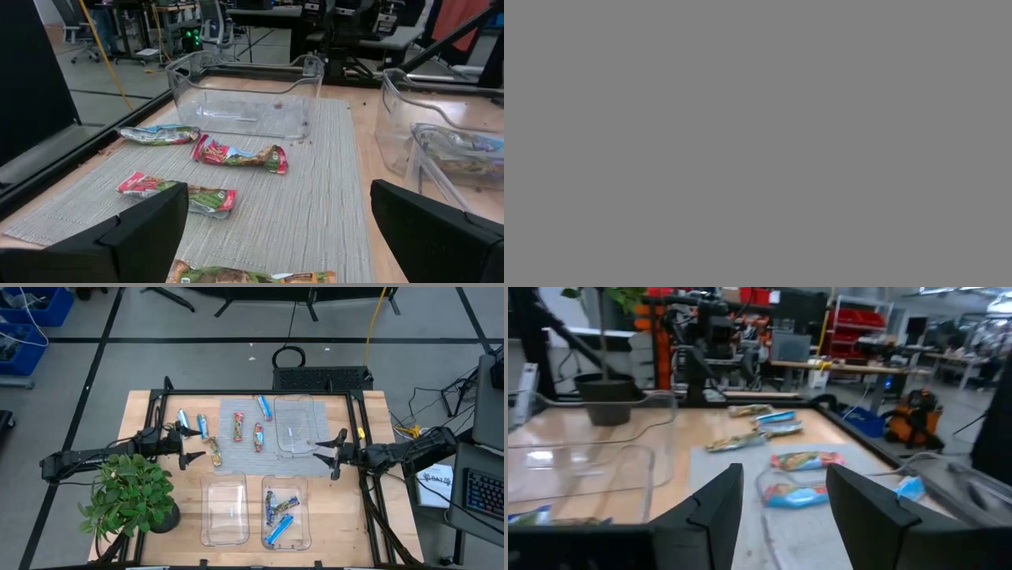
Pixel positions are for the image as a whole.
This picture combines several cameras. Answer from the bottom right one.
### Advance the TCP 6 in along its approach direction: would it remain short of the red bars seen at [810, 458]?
yes

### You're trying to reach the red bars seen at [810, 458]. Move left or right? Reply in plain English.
Right.

